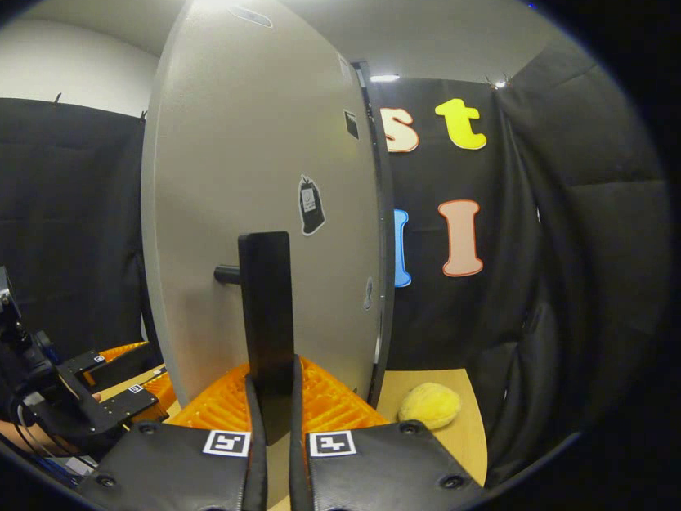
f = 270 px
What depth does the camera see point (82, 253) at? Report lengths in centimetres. 78.9
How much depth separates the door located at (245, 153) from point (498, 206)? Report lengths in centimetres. 72.2
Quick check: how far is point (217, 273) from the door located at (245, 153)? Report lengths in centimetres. 8.1
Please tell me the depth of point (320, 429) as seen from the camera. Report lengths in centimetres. 7.7
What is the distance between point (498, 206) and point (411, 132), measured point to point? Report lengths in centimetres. 45.3
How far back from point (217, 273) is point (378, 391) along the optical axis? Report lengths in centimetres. 30.4
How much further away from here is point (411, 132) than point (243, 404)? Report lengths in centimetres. 78.7
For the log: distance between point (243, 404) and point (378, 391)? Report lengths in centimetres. 40.8
